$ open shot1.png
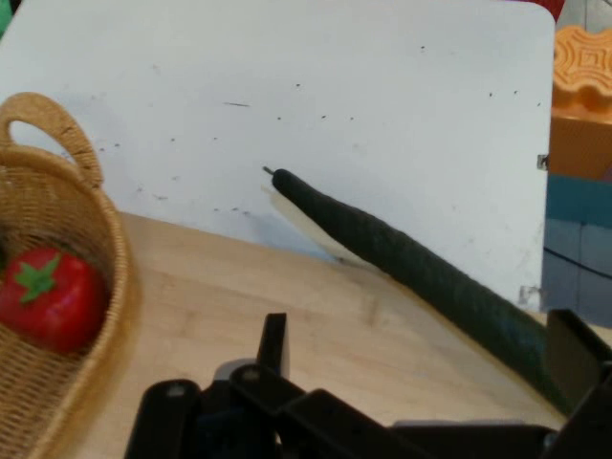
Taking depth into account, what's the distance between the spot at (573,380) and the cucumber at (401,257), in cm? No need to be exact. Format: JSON {"answer_cm": 29}
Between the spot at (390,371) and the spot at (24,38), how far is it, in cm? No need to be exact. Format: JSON {"answer_cm": 55}
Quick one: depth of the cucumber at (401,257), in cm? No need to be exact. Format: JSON {"answer_cm": 44}
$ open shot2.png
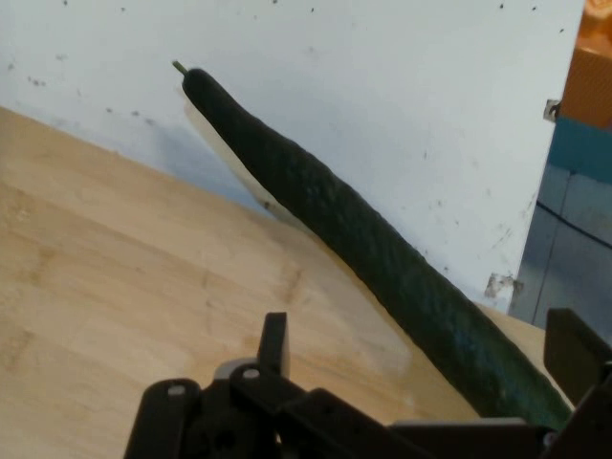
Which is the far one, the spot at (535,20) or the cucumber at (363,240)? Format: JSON {"answer": "spot at (535,20)"}
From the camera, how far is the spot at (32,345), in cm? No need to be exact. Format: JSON {"answer_cm": 34}
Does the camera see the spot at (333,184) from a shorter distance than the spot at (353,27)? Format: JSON {"answer": true}
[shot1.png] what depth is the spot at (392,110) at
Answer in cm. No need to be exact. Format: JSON {"answer_cm": 57}
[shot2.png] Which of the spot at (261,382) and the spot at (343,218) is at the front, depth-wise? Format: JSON {"answer": "spot at (261,382)"}
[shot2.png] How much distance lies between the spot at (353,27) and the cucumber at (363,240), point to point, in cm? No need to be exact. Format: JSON {"answer_cm": 18}
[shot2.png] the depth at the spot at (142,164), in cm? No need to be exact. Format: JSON {"answer_cm": 37}
